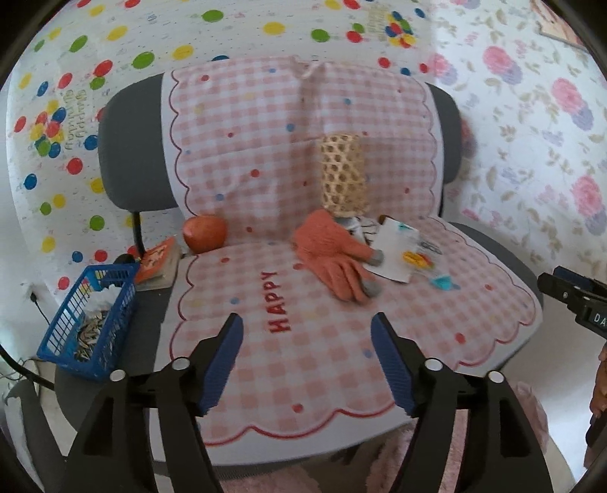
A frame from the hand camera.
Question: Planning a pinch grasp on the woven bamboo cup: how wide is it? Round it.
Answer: 7 cm.

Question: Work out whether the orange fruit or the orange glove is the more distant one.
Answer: The orange fruit.

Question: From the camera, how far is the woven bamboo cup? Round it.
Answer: 35 cm.

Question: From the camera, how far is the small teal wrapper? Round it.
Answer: 30 cm.

